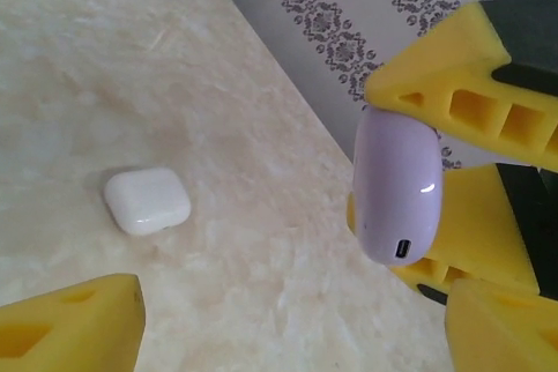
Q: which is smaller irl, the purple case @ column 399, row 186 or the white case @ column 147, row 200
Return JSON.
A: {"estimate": "purple case"}
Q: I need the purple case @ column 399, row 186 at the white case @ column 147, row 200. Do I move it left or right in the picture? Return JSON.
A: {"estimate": "left"}
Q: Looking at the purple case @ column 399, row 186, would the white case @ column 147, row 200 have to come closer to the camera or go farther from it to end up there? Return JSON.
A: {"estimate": "closer"}
